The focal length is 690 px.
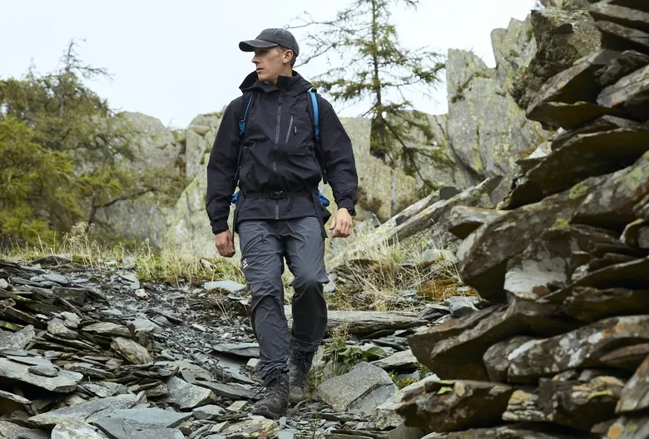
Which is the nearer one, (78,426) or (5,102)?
(78,426)

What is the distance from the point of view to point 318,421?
4781 millimetres

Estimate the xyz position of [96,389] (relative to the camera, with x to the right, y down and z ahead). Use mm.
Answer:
(-1709, 1270, 5141)

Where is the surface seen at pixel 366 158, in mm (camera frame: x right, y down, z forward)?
(1516, -2191, 24781)

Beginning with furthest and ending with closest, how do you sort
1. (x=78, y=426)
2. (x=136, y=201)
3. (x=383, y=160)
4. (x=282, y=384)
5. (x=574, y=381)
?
(x=136, y=201) → (x=383, y=160) → (x=282, y=384) → (x=78, y=426) → (x=574, y=381)

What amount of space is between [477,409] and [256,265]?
261 cm

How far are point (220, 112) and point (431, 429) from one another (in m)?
40.6

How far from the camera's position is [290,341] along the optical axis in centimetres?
570

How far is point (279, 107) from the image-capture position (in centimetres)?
542

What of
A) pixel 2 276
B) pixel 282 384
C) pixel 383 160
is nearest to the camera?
pixel 282 384

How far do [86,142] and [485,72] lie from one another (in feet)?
55.2

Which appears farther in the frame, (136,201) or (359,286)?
(136,201)

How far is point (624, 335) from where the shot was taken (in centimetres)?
232

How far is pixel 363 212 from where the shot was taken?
81.0 feet

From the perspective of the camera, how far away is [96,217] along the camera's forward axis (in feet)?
106

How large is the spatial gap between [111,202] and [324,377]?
83.2 feet

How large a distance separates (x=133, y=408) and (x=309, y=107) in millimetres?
2624

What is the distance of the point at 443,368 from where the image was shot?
333cm

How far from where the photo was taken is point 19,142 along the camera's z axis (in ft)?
70.8

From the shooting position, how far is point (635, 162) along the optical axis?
2.65 metres

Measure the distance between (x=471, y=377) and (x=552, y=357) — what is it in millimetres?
668

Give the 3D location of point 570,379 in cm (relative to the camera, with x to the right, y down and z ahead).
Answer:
(88, 57, 246)

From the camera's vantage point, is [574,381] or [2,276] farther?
[2,276]
